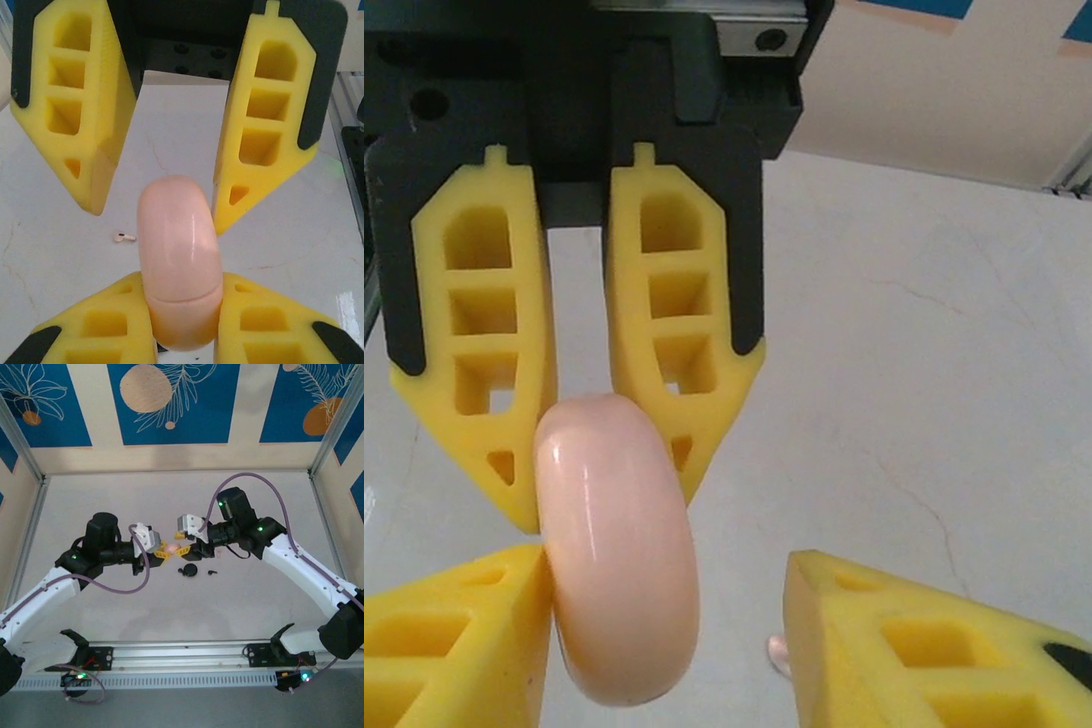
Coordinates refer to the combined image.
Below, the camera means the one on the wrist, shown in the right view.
Question: How far must the fingertips go to be at the case at pixel x=618, y=563?
A: 5 centimeters
B: 3 centimeters
C: 2 centimeters
Answer: C

